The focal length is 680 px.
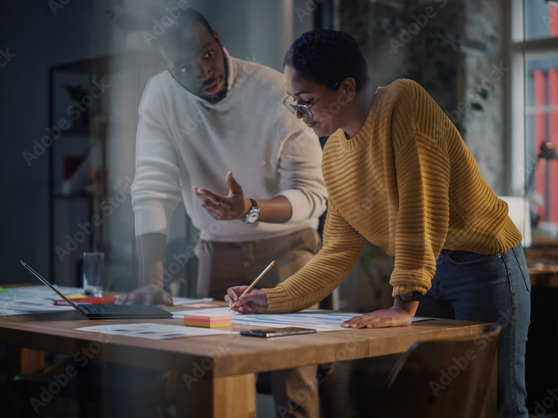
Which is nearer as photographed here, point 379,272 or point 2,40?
point 2,40

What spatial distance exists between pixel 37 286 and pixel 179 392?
172 centimetres

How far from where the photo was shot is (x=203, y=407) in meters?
1.05

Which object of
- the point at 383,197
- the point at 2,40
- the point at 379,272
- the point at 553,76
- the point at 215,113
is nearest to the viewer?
the point at 383,197

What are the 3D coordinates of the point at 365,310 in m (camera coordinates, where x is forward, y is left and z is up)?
(3.85, -0.49, -0.58)

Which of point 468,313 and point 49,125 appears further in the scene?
point 49,125

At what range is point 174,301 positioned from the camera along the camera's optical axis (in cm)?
209

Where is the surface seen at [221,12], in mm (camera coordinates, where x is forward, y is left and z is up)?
(2595, 223, 753)

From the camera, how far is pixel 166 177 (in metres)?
2.48

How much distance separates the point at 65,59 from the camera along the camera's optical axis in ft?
9.97

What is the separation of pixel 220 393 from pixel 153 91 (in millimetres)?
1733

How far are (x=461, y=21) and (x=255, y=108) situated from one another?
247 centimetres

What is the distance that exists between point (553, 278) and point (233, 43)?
235 centimetres

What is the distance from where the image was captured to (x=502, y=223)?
1.58 m

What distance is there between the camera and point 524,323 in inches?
62.6

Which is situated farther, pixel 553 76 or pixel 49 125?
pixel 553 76

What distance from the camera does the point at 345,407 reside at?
348cm

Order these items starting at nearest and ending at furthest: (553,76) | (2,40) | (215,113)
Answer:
1. (215,113)
2. (2,40)
3. (553,76)

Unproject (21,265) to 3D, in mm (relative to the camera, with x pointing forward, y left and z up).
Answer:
(2915, 1121, -246)

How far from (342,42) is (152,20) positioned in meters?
1.33

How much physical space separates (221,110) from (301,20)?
834 millimetres

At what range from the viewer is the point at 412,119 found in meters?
1.47

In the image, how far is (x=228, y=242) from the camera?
8.11 ft
